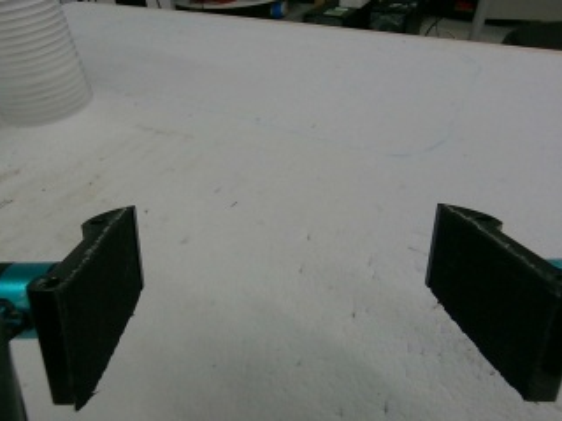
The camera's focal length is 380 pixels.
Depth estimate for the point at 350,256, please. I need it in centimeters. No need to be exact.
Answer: 16 centimeters
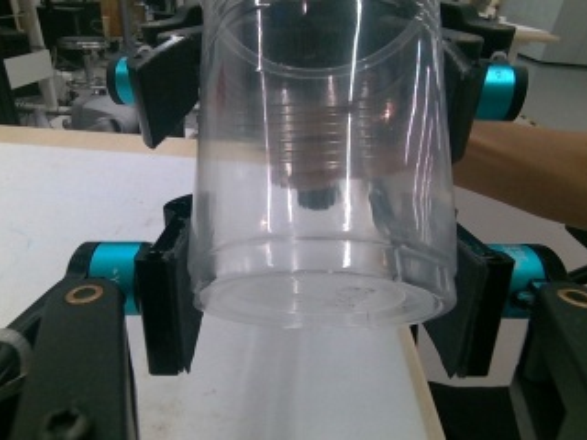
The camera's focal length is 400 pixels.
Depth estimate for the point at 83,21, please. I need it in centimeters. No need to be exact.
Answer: 331 centimeters
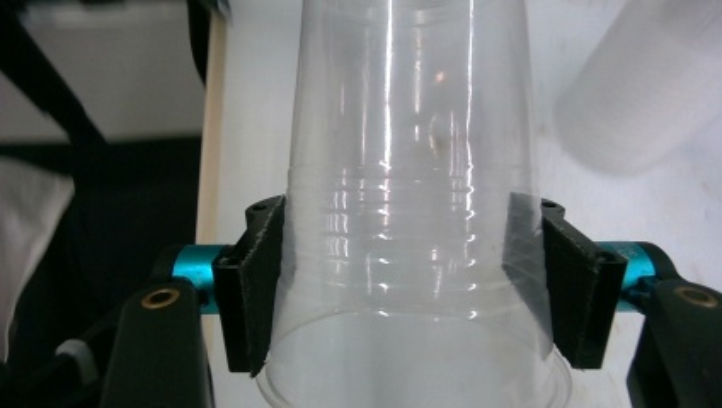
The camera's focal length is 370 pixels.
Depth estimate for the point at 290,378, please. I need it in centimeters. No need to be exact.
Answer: 7 centimeters
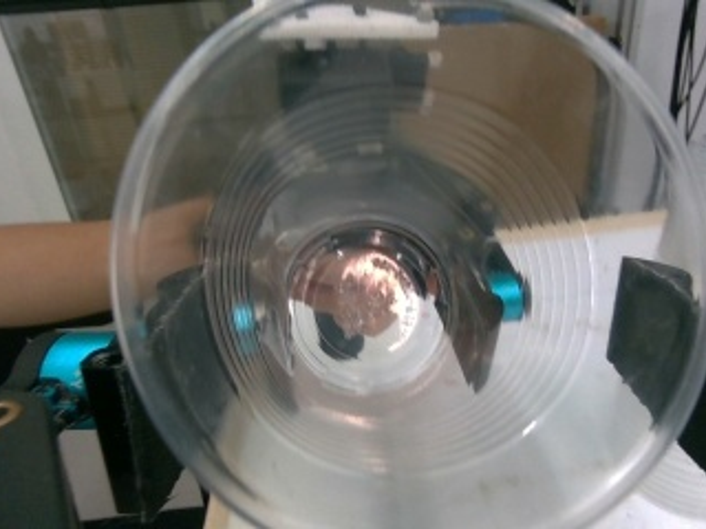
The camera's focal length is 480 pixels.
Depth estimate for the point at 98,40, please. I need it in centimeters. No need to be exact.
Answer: 174 centimeters
